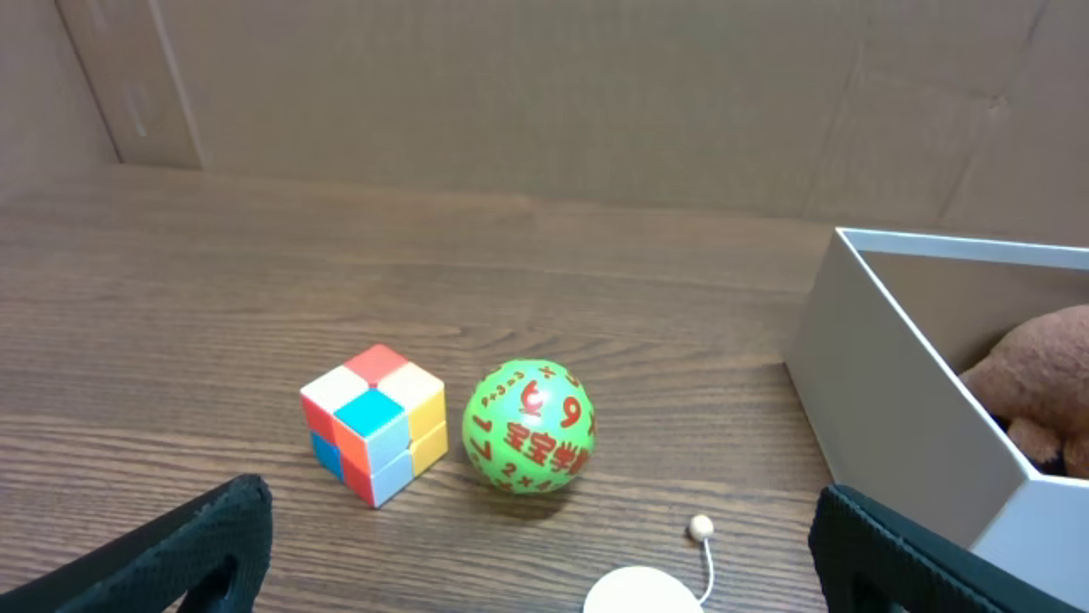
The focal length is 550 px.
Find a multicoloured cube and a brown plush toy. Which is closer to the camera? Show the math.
Multicoloured cube: at (376, 401), depth ≈ 26.0 cm
Brown plush toy: at (1026, 382), depth ≈ 30.4 cm
Compare the depths: 26.0 < 30.4
Closer to the camera: multicoloured cube
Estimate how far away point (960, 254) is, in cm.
32.9
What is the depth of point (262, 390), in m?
0.33
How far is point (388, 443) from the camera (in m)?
0.25
